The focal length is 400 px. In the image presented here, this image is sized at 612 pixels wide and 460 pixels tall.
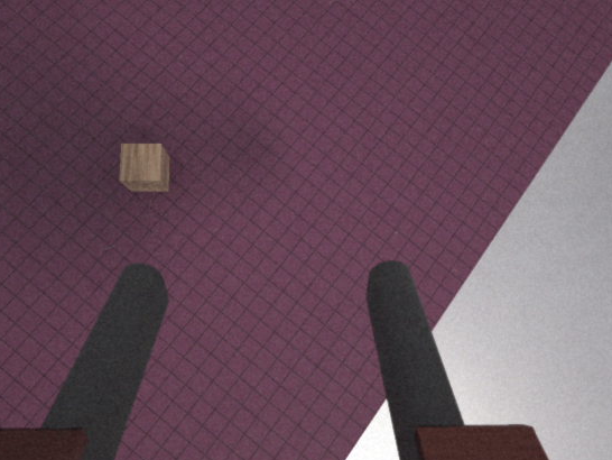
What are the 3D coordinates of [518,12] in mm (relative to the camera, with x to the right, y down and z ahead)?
(137, -140, 258)

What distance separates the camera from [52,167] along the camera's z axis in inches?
8.10

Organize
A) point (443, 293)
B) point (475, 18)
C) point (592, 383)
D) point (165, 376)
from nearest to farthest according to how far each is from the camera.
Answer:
1. point (165, 376)
2. point (443, 293)
3. point (475, 18)
4. point (592, 383)

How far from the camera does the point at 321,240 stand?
8.51 inches

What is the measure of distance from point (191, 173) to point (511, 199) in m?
0.184

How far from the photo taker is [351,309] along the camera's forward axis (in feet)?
0.694

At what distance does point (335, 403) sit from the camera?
0.202m

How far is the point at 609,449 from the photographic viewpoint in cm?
97.8

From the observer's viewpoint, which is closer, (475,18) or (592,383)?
(475,18)

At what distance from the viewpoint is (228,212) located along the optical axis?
21.3 cm

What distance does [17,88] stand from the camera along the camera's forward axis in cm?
21.1

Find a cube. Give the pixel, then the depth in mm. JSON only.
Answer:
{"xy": [145, 167], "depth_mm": 192}

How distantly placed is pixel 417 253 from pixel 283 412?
11.0 centimetres

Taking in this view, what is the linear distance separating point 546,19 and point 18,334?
14.08 inches

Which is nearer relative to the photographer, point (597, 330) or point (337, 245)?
point (337, 245)

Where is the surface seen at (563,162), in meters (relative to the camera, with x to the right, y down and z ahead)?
(0.703, -0.185, 1.103)

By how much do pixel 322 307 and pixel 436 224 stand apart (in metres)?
0.080

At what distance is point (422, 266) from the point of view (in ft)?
0.723
